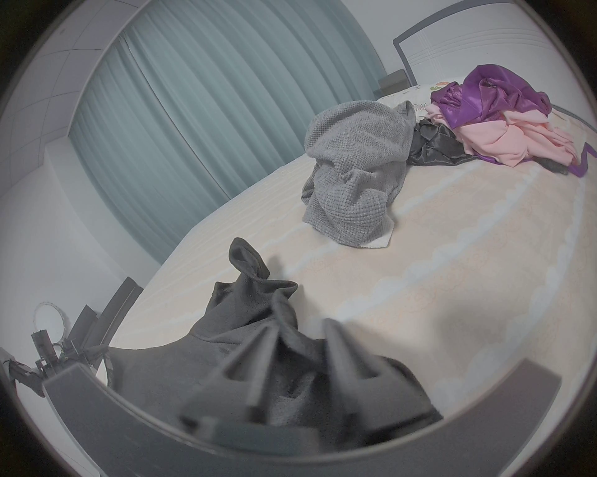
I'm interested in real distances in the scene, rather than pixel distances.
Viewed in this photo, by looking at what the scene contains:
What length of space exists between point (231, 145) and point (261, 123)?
1.012 feet

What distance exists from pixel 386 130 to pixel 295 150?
117.4 cm

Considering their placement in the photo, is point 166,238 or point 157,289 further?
point 166,238

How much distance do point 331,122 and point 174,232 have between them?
6.912ft

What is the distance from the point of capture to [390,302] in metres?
0.098

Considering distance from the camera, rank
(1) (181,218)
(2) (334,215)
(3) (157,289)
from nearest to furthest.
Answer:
1. (2) (334,215)
2. (3) (157,289)
3. (1) (181,218)

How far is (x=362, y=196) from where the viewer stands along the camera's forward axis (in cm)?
13.0

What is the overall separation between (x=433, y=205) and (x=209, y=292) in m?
0.329

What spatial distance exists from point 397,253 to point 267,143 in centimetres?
133.1

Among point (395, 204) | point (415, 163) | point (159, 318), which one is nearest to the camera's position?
point (395, 204)

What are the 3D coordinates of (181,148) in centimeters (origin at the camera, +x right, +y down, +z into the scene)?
(-103.5, -80.0, 112.1)

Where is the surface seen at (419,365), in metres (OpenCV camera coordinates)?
(0.066, 0.069, 0.060)

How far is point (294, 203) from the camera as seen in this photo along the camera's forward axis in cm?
33.3

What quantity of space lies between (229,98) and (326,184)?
1.396 m

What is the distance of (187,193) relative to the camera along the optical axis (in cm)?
137.4

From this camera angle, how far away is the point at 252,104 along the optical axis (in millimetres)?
980

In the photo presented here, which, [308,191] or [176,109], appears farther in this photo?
[176,109]

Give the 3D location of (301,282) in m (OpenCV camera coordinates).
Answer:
(0.004, 0.043, 0.157)

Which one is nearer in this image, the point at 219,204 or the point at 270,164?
the point at 270,164

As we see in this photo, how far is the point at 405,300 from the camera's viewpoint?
9.3 cm

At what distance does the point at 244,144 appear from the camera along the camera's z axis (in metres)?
1.154

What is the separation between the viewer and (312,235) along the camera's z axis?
8.16 inches

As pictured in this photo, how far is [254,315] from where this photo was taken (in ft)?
0.409
